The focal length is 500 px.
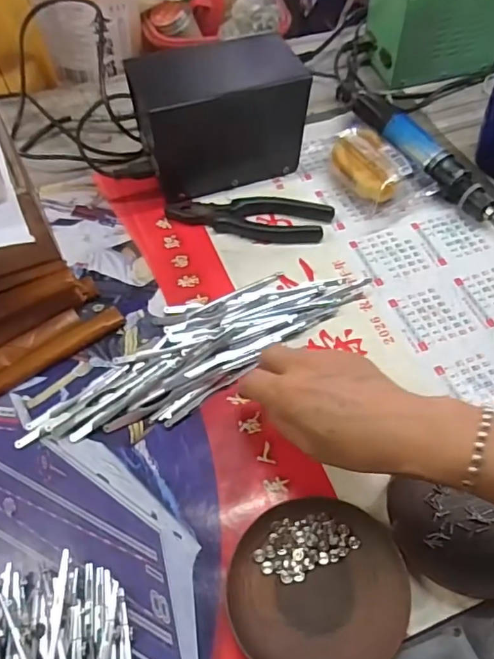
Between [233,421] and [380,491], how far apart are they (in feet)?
0.418

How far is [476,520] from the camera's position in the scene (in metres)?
0.336

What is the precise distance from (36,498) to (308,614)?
0.215 meters

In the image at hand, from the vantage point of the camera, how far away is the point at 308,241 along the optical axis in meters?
0.531

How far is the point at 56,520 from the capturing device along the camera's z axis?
361 mm

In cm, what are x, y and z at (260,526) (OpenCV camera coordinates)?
(0.9, 13.7, 33.7)

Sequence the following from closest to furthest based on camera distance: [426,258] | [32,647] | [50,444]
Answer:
[32,647]
[50,444]
[426,258]

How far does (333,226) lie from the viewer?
1.765 ft

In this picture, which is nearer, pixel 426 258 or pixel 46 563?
pixel 46 563

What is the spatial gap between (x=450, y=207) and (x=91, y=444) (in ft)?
1.425

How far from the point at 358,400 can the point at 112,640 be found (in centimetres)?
21.4

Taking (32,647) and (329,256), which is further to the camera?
(329,256)

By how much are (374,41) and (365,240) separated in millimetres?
341

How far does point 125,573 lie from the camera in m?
0.330

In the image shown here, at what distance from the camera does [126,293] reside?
0.494 meters

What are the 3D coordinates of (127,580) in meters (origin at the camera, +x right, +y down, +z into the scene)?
(-0.080, 0.169, 0.327)

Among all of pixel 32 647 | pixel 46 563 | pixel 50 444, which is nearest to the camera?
pixel 32 647

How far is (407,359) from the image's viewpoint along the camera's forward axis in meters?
0.435

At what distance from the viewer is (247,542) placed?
0.331 meters

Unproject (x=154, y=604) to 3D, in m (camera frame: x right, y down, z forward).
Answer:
(-0.061, 0.182, 0.319)

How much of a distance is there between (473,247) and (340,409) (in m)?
0.308

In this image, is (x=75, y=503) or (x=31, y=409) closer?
(x=75, y=503)

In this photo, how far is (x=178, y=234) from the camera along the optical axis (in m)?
0.541
